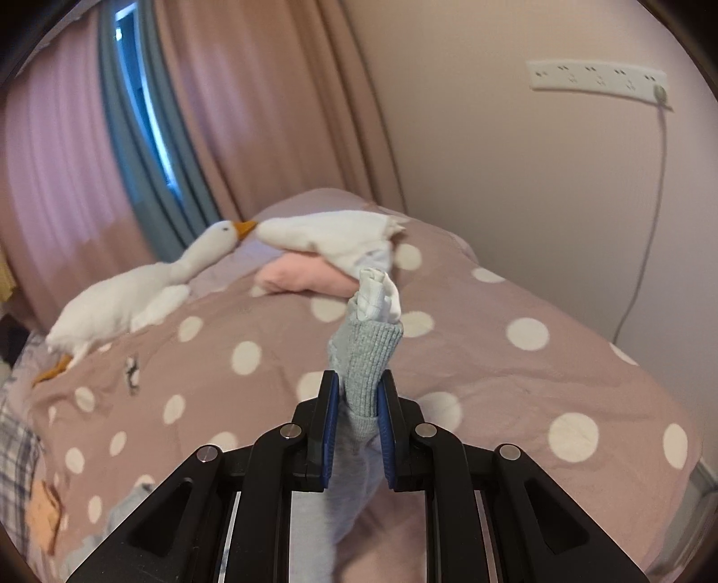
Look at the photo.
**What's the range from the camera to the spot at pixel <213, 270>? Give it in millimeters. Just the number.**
808

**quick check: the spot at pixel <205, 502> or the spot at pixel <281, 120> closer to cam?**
spot at pixel <205, 502>

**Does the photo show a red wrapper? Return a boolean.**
false

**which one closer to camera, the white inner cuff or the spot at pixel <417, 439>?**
spot at pixel <417, 439>

